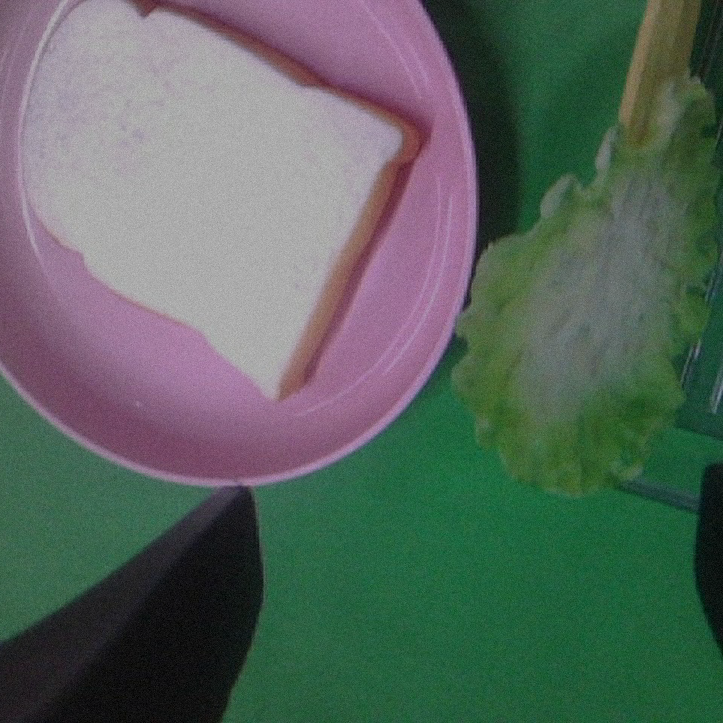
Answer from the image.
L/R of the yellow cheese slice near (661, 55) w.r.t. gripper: right
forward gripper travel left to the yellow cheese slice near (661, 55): 9.5 cm
